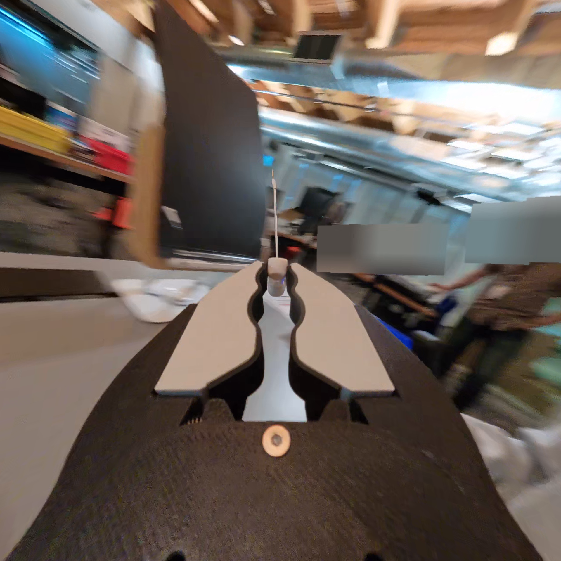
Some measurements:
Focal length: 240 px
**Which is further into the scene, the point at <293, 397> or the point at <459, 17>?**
the point at <459, 17>

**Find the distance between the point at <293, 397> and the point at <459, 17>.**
400.8 cm

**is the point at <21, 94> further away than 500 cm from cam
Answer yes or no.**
no

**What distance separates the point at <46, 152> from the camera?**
116.1 cm

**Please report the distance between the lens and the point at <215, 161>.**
47.2 cm

